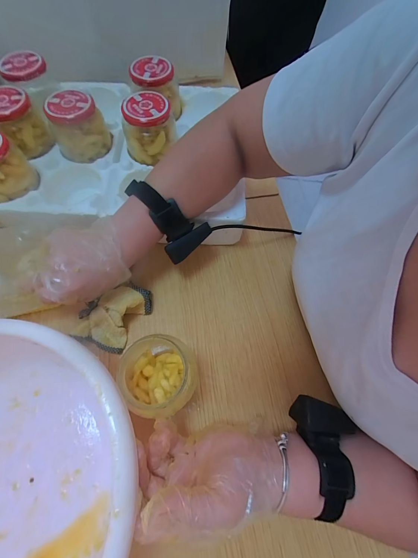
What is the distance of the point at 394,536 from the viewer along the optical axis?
24.5cm

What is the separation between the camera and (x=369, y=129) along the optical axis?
0.220 meters

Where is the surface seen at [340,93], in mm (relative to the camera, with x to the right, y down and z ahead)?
(112, -158, 220)

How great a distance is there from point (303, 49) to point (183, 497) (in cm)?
114.8

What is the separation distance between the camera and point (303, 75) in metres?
0.239

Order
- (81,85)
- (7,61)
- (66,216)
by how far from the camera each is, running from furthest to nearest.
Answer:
(81,85)
(7,61)
(66,216)

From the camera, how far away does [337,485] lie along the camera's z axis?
0.822 feet

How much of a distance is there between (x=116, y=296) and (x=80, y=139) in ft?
0.838

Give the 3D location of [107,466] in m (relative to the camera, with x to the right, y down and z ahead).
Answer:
(-0.122, 0.226, 0.310)

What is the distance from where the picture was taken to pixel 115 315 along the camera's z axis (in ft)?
1.162

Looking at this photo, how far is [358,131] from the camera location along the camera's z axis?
0.224m

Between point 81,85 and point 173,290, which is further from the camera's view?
point 81,85

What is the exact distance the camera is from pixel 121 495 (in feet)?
0.677

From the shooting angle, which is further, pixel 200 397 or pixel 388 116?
pixel 200 397

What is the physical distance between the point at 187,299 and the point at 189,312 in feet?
0.069

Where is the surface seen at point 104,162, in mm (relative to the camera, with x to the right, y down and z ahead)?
(-173, -193, 426)

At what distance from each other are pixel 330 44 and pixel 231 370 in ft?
1.219

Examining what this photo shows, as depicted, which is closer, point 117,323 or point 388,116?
point 388,116

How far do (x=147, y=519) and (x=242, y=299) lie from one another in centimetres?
28.3

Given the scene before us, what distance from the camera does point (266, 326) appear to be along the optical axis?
393 mm

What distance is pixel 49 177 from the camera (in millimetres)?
410

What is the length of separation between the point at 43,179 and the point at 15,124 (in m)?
0.083

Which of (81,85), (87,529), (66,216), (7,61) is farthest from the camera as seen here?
(81,85)
